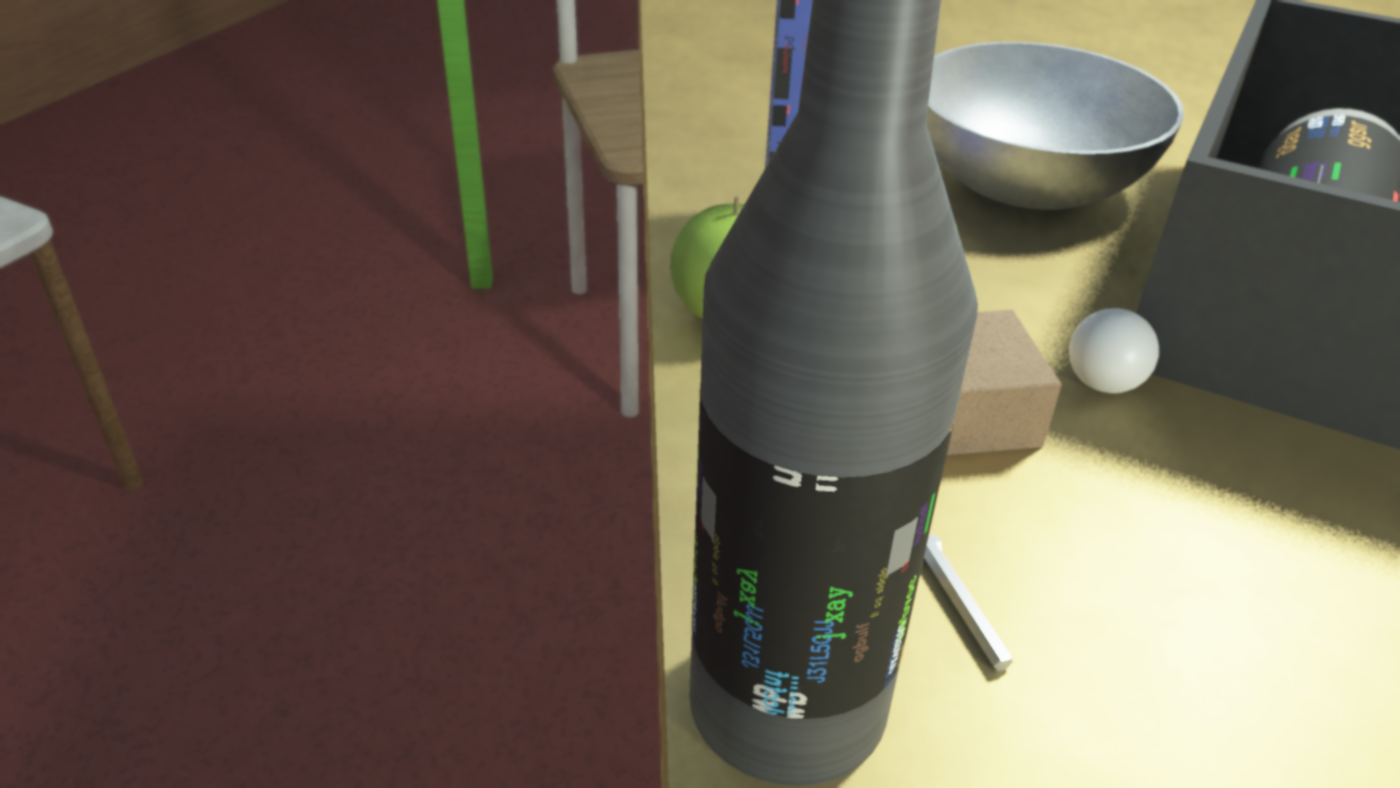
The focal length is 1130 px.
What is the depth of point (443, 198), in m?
2.443
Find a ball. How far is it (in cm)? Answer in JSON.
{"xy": [1113, 350], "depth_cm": 55.6}
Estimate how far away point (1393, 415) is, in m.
0.548
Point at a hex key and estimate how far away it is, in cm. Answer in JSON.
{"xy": [966, 606], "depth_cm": 46.0}
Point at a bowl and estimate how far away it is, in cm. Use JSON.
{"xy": [1050, 117], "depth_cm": 79.1}
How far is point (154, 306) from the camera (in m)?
2.103
